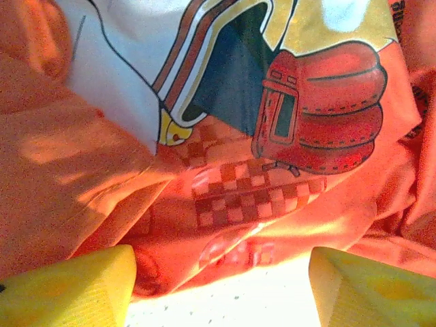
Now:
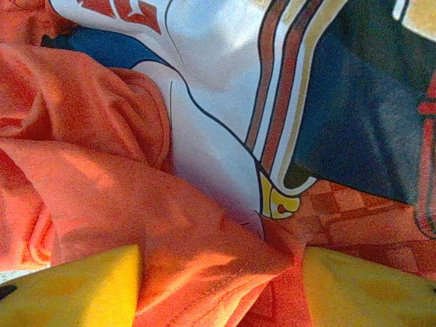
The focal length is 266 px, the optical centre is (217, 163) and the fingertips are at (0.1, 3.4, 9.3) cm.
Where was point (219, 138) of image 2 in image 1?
[127, 78]
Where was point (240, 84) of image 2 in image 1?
[157, 40]
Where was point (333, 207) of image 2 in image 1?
[212, 135]
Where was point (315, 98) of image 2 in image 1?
[213, 63]
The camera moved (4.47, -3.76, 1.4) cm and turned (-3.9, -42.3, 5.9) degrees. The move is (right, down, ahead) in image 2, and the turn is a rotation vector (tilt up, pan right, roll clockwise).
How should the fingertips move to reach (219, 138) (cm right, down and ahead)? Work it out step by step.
In image 1: (127, 78)
Lens distortion: small
Without the rotation = (127, 78) rotated by (3.9, 42.3, -5.9) degrees = (323, 54)
Disparity in x = 323 − 219 = 104 px
Pixels from centre = 323 − 217 = 106 px
Depth = (focal length × move right − pixels from centre × move ahead) / disparity = (266 × 4.47 − 106 × 1.4) / 104 = (1189.02 − 148.4) / 104 = 1040.62 / 104 = 10.0 cm
Right of the camera = (x − centre x) × depth / focal length = (219 − 217) × 10.0 / 266 = 0.1 cm
Down from the camera = (y − centre y) × depth / focal length = (138 − 163) × 10.0 / 266 = -0.9 cm
Offset = (right, down, depth) − fingertips = (0.1, -0.9, 10.0) − (0.1, 3.4, 9.3) = (0.0, -4.3, 0.7) cm
Between the fingers? no
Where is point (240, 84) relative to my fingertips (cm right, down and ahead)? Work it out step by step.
In image 1: (157, 40)
Lens distortion: small
Without the rotation = (157, 40) rotated by (3.9, 42.3, -5.9) degrees = (353, -1)
Disparity in x = 353 − 240 = 113 px
Pixels from centre = 353 − 217 = 136 px
Depth = (focal length × move right − pixels from centre × move ahead) / disparity = (266 × 4.47 − 136 × 1.4) / 113 = (1189.02 − 190.4) / 113 = 998.62 / 113 = 8.8 cm
Right of the camera = (x − centre x) × depth / focal length = (240 − 217) × 8.8 / 266 = 0.8 cm
Down from the camera = (y − centre y) × depth / focal length = (84 − 163) × 8.8 / 266 = -2.6 cm
Offset = (right, down, depth) − fingertips = (0.8, -2.6, 8.8) − (0.1, 3.4, 9.3) = (0.7, -6.0, -0.5) cm
Between the fingers? no
